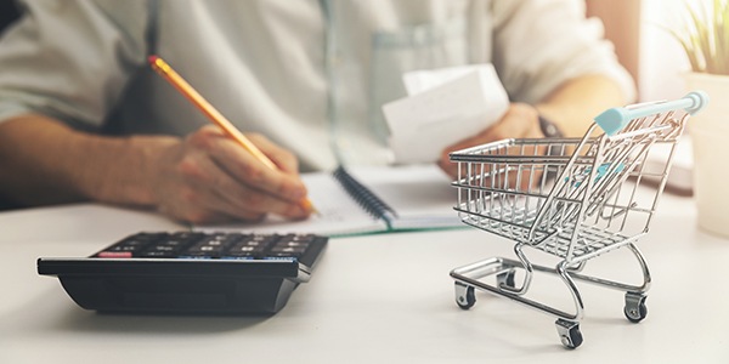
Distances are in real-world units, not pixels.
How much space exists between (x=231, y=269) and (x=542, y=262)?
0.26 m

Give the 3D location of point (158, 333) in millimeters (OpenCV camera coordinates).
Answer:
(-126, 93, 469)

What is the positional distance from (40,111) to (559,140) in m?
0.74

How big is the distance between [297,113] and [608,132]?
30.7 inches

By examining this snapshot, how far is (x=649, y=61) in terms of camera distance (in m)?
1.27

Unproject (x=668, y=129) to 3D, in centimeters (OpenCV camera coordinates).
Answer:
(18, -3, 46)

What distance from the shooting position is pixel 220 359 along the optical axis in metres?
0.43

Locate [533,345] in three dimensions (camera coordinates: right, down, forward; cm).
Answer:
(10, 9, 44)

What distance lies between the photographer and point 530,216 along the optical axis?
1.60 feet

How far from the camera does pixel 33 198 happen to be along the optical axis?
1028 mm

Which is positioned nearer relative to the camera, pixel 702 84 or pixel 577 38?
pixel 702 84

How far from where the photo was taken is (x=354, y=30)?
114cm

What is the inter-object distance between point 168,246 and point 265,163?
0.72ft

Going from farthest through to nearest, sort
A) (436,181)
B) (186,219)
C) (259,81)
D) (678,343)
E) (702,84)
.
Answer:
(259,81) → (436,181) → (186,219) → (702,84) → (678,343)

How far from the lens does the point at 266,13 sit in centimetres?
108

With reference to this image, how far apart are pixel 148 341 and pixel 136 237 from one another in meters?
0.13

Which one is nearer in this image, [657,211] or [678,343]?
[678,343]

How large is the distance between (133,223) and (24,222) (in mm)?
117

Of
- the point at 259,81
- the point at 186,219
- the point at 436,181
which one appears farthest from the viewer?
the point at 259,81

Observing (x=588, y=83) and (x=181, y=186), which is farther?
(x=588, y=83)

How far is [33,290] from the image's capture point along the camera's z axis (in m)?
0.56

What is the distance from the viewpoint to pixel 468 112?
29.4 inches

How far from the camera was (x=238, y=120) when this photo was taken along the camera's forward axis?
1.10 m
